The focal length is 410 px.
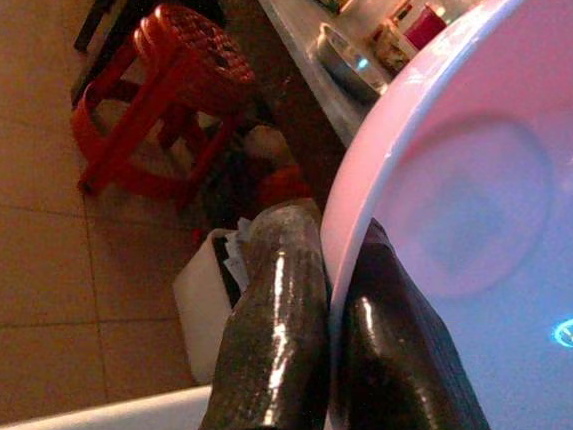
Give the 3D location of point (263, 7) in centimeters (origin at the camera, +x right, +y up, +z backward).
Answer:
(-3.3, 29.9, -57.4)

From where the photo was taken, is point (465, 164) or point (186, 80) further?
point (186, 80)

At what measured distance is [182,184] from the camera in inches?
41.28

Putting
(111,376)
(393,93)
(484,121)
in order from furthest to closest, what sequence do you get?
1. (111,376)
2. (484,121)
3. (393,93)

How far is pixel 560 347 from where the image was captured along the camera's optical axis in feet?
0.464

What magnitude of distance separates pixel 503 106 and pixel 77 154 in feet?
3.782

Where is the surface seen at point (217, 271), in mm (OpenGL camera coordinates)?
(-149, -121, -875)

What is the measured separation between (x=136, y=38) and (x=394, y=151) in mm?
991

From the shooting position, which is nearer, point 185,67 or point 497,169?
point 497,169

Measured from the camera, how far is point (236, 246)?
0.898 metres

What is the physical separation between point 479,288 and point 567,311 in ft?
0.113

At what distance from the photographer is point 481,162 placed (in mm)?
126

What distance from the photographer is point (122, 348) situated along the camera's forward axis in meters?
0.848

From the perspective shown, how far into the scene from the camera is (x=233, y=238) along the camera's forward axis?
2.988 ft

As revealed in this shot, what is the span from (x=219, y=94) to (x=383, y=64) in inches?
14.53

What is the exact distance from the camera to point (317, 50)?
51.6 cm

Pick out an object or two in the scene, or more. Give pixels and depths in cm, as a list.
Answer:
- plate (467,232): 13.2 cm

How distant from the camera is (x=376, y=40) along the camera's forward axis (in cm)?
87.7
